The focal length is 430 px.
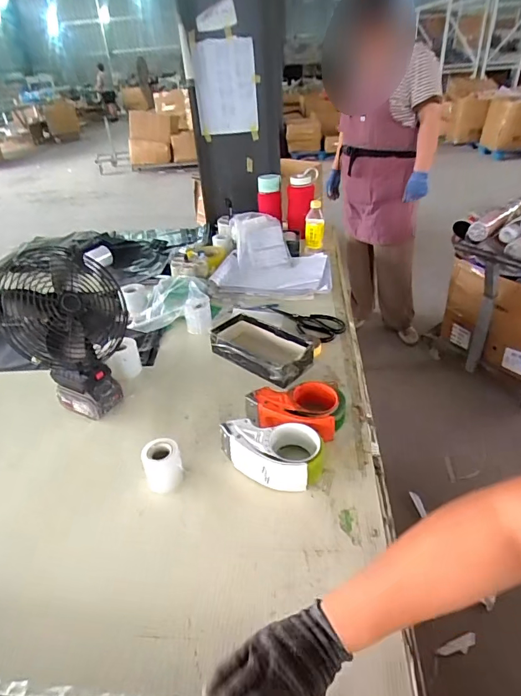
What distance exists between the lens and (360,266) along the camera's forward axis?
86.18 inches

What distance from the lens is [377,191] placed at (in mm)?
1922

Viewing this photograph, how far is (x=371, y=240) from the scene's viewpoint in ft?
6.679

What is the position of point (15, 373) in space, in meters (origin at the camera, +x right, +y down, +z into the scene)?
(-0.493, 0.052, 0.867)

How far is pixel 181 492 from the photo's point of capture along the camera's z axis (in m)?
0.653

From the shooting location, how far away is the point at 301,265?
123.0 cm

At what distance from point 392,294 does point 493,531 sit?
221.4 centimetres

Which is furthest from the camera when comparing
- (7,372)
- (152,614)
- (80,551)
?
(7,372)

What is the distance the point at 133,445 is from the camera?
0.732 meters

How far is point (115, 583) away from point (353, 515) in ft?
1.068

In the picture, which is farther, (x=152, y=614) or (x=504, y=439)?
(x=504, y=439)

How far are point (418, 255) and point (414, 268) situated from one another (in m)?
0.082

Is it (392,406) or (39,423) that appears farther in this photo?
(392,406)

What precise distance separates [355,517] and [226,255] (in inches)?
34.79

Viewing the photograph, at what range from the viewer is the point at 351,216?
201.4 cm

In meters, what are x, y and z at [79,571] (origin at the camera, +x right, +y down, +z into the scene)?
(-0.236, 0.291, 0.561)

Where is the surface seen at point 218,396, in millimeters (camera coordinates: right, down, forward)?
(-82, 93, 837)

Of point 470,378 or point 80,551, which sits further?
point 470,378

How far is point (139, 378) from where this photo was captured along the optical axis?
34.47 inches

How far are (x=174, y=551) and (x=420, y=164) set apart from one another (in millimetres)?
2120

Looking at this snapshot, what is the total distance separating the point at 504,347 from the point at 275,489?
146.8 centimetres

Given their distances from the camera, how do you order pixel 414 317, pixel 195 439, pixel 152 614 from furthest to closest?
pixel 414 317
pixel 195 439
pixel 152 614

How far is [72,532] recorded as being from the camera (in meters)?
0.608
